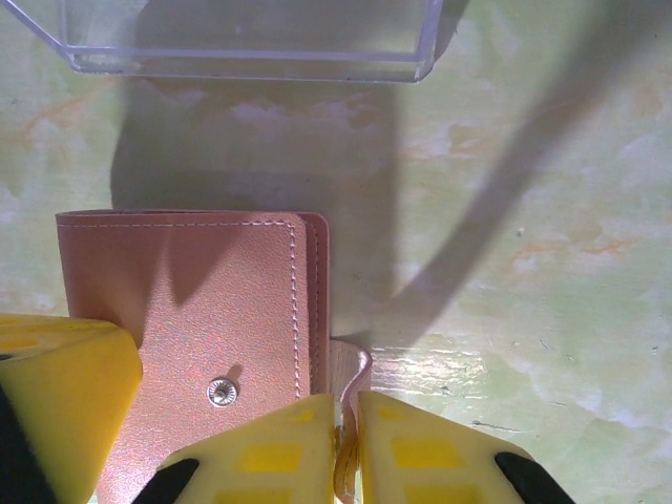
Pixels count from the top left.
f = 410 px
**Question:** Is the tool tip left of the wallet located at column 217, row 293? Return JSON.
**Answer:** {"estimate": false}

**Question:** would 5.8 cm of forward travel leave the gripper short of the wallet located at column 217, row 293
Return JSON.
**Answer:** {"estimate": false}

